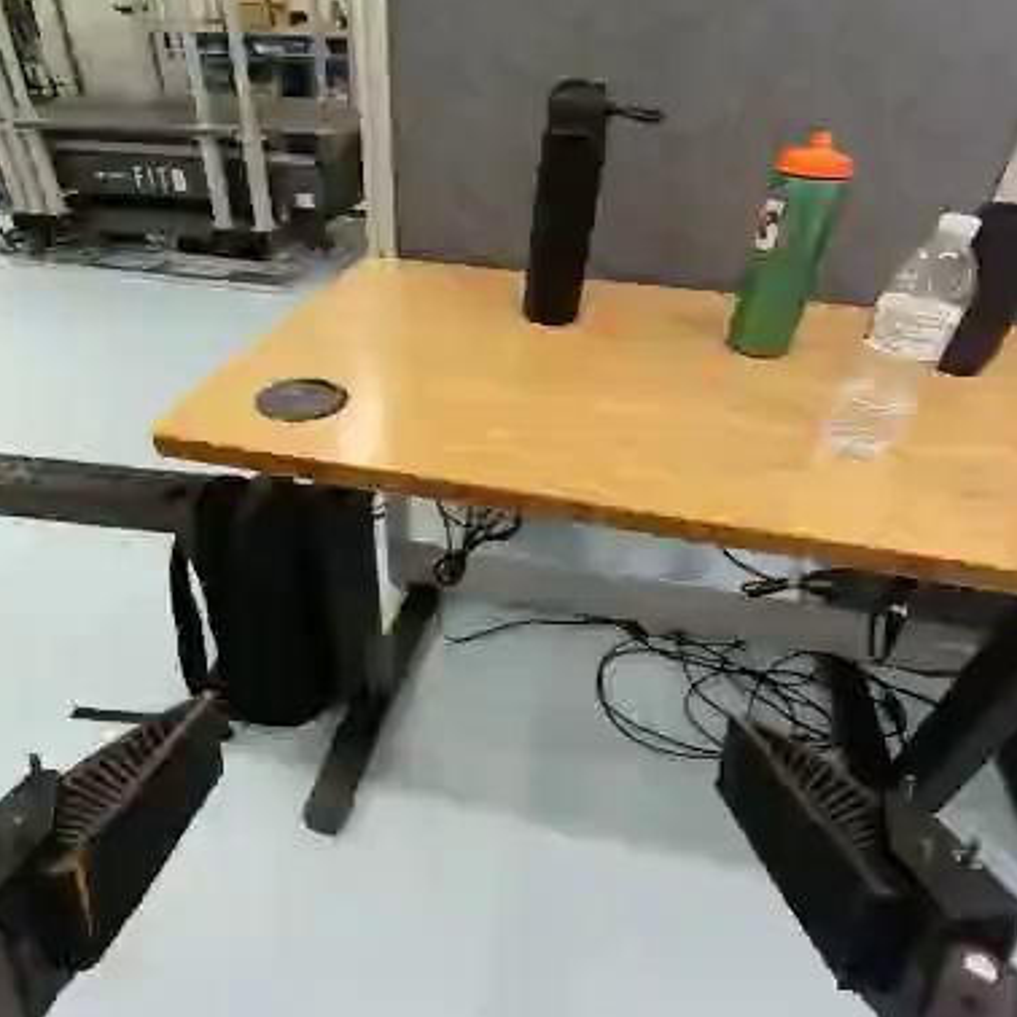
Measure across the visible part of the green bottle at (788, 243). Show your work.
True size ~ 7.4 cm
Edge pixels: (756, 233), (822, 255)
Apparent size = sqrt((822 - 756)**2 + (255 - 233)**2) = 70 px
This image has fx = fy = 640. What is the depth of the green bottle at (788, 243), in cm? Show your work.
Distance from the camera = focal length * true size / apparent size = 640 * 7.4 / 70 = 67.7 cm
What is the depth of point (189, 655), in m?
1.187
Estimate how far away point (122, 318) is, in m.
2.680
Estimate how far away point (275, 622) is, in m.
1.111
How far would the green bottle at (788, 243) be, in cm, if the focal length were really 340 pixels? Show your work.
Distance from the camera = focal length * true size / apparent size = 340 * 7.4 / 70 = 35.9 cm
